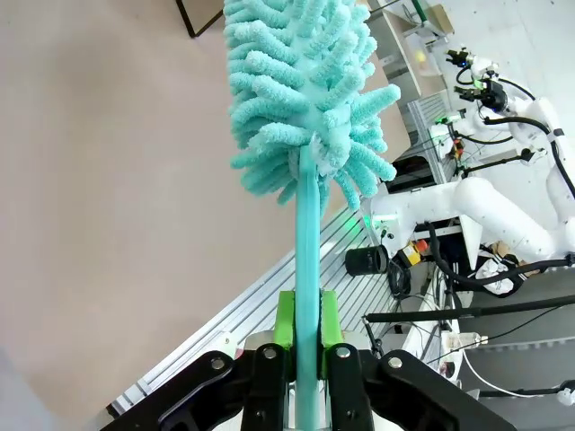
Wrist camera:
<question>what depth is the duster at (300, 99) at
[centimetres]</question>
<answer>12.6 centimetres</answer>
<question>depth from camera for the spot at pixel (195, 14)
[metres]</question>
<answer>0.455 metres</answer>
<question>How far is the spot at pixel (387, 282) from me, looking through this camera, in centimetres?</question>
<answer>108.7 centimetres</answer>
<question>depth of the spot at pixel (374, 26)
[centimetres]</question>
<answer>174.3 centimetres</answer>
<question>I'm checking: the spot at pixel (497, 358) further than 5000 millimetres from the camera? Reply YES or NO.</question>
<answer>NO</answer>
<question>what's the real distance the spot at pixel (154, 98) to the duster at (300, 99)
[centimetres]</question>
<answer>33.7 centimetres</answer>
